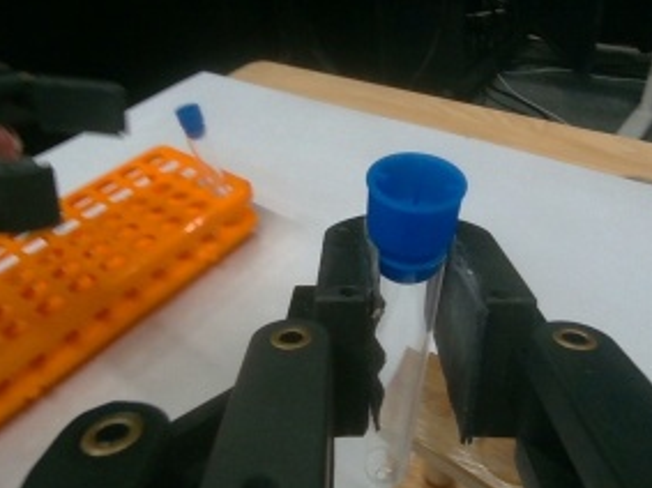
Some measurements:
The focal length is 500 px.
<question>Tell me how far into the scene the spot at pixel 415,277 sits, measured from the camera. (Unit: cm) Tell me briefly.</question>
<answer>I'd say 7.5 centimeters.</answer>
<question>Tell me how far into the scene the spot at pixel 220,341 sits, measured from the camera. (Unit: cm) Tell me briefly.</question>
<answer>I'd say 32.8 centimeters.</answer>
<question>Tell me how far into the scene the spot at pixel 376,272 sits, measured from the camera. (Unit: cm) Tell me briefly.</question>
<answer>I'd say 7.5 centimeters.</answer>
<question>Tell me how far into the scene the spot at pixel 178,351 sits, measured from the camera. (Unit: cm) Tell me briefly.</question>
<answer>I'd say 32.7 centimeters.</answer>
